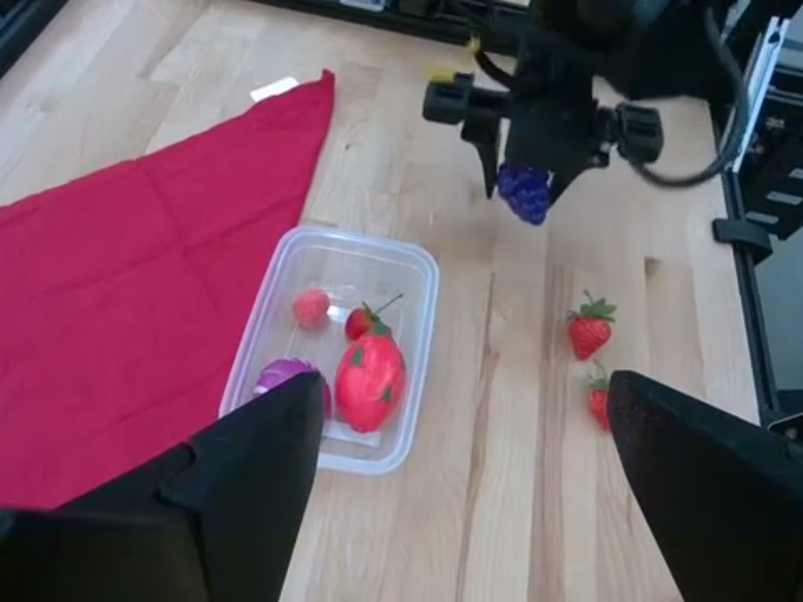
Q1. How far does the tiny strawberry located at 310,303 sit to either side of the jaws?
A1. 95 millimetres to the left

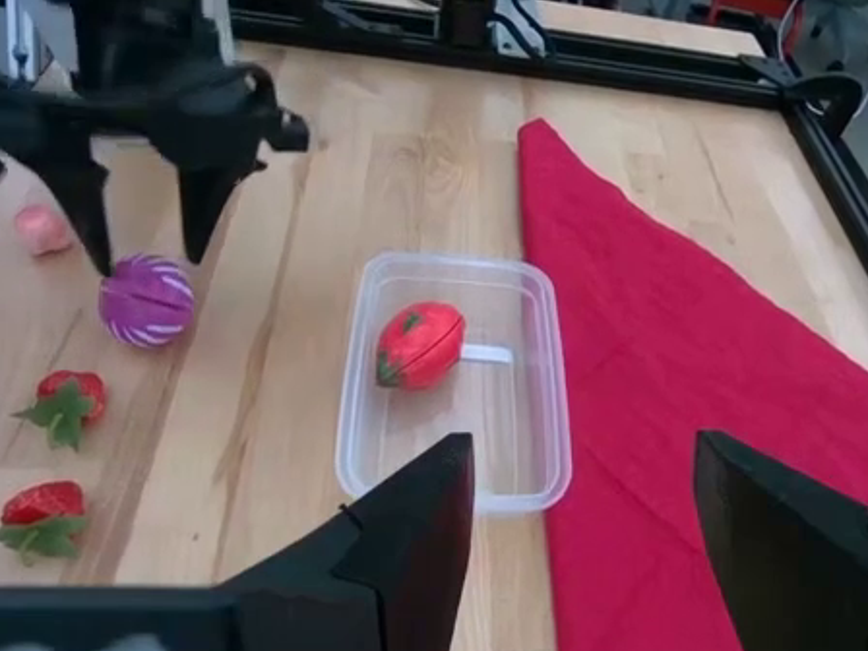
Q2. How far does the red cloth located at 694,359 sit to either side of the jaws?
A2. 115 millimetres to the right

